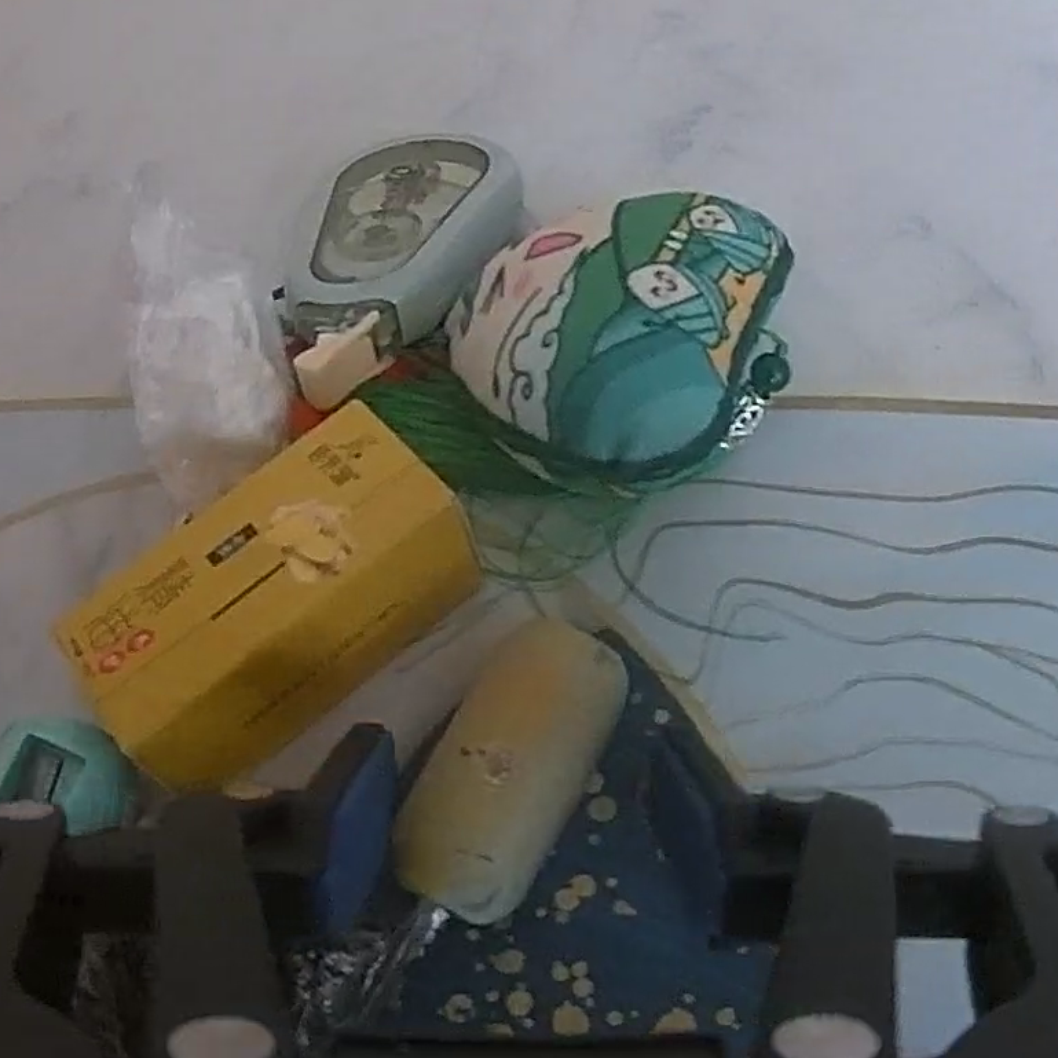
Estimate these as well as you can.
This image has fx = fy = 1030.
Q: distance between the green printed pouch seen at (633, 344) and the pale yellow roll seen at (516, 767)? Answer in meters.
0.07m
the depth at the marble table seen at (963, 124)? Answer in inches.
10in
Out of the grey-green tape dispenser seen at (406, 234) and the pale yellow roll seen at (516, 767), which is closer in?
The pale yellow roll
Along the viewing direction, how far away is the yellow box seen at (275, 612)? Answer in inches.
6in
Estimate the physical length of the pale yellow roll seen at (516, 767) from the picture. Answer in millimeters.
52mm
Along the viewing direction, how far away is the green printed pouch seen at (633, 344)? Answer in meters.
0.17m
